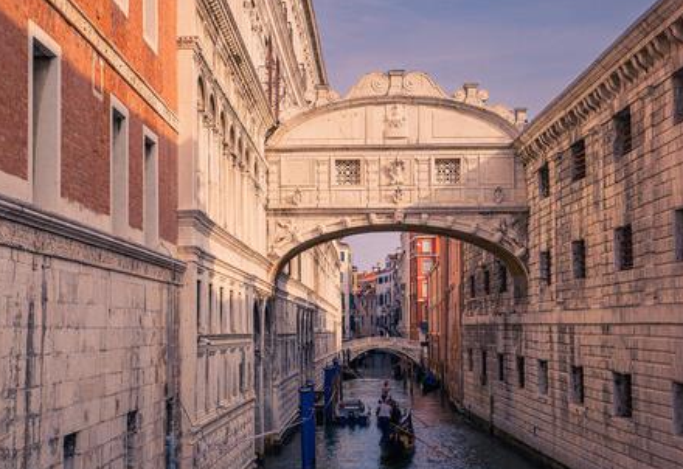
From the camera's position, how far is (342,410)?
31717 mm

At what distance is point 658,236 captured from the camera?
15.1 meters

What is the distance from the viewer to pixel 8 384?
302 inches

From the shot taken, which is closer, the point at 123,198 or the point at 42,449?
the point at 42,449

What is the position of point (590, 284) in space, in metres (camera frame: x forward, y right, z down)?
(18.70, 4.35, 0.88)

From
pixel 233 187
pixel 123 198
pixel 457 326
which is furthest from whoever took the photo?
pixel 457 326

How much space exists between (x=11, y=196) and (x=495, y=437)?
21.1m

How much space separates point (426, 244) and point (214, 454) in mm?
63184

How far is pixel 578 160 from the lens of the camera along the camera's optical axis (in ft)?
65.6

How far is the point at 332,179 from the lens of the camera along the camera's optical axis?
23.9 meters

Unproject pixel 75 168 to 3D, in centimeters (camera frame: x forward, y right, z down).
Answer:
(939, -236, -58)

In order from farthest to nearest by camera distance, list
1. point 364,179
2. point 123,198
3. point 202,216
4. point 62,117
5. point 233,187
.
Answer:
1. point 364,179
2. point 233,187
3. point 202,216
4. point 123,198
5. point 62,117

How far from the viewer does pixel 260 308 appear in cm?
2283

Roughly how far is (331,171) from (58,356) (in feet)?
50.8

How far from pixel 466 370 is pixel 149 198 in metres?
21.6

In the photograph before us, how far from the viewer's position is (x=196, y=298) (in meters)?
14.2

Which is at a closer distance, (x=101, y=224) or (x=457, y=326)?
(x=101, y=224)

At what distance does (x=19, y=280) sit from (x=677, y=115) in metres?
9.88

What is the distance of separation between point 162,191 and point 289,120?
35.7 ft

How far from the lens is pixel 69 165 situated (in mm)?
9220

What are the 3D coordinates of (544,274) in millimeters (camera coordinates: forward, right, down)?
(22572, 4274, 834)

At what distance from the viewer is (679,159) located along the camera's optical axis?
14.4 metres
